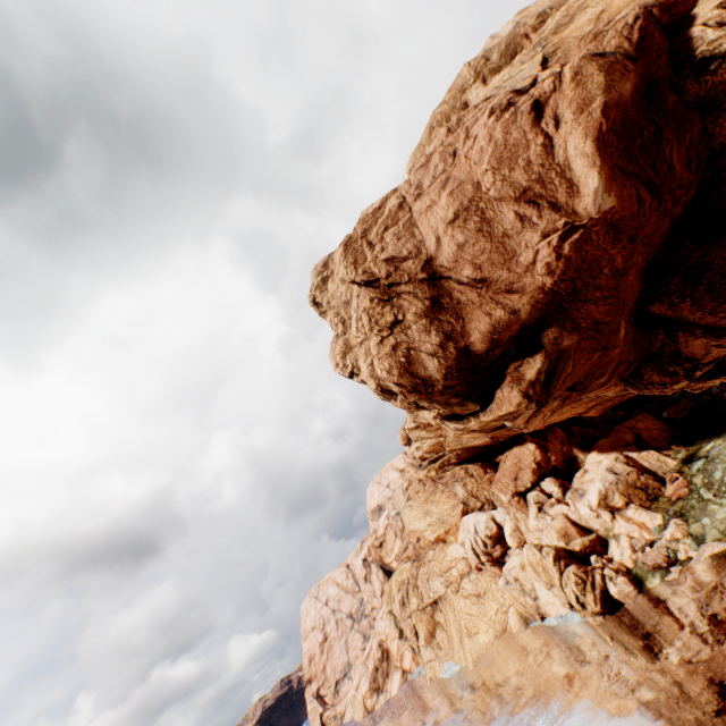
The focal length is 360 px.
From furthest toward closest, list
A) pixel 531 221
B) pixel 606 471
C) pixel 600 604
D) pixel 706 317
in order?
pixel 606 471 > pixel 600 604 > pixel 706 317 > pixel 531 221

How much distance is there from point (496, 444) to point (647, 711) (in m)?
38.1

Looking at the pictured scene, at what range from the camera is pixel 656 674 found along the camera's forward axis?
83.5ft

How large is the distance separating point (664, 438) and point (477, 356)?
41.2 m

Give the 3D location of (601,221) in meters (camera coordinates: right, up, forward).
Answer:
(10.00, 5.91, 15.20)

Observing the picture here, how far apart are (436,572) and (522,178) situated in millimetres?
69878

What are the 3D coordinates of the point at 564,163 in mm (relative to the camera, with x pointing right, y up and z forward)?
(8416, 8321, 15172)

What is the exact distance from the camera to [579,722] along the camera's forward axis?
90.4ft

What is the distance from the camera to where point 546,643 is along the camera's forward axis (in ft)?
133

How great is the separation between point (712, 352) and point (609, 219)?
12664mm

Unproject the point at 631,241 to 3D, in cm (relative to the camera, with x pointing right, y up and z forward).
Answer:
(1223, 556, 1655)

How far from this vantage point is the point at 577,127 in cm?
1479

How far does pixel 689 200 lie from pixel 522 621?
52034 mm

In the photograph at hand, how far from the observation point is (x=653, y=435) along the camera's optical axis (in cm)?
4556

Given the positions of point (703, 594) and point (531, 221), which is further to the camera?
point (703, 594)

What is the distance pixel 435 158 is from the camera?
20.6 m

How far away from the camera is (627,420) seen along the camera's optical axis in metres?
49.3

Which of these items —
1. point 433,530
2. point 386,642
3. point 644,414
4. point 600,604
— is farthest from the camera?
point 386,642

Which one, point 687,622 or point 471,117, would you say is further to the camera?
point 687,622

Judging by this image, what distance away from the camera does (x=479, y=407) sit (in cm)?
2489

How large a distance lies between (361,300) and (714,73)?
60.2 feet

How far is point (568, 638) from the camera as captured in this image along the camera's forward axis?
37812 millimetres

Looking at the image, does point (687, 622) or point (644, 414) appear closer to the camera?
point (687, 622)
